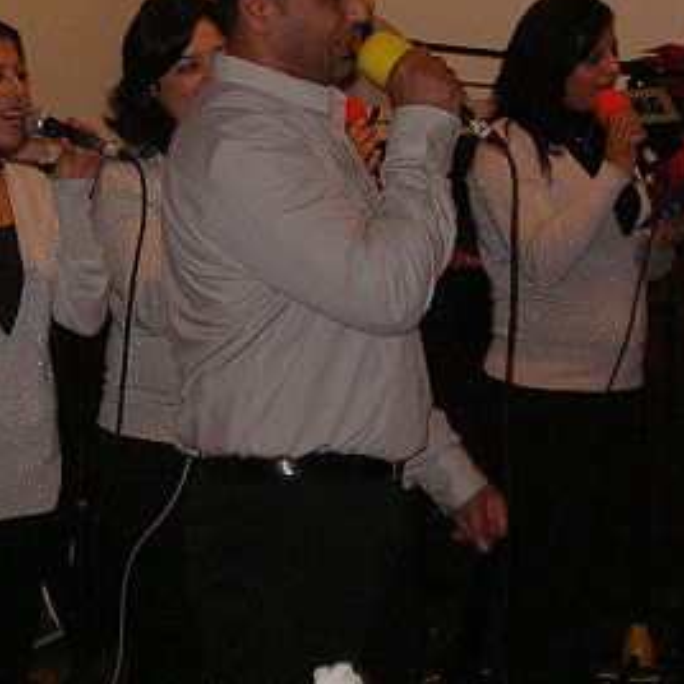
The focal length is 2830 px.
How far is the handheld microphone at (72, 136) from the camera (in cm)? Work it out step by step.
Edges: (24, 127), (131, 154)
Actual size across the view ≈ 19.0 cm
Size in the image = √((131 - 24)² + (154 - 127)²) = 110 px
Depth = focal length · actual size / size in the image = 2830 · 19.0 / 110 = 488.8 cm
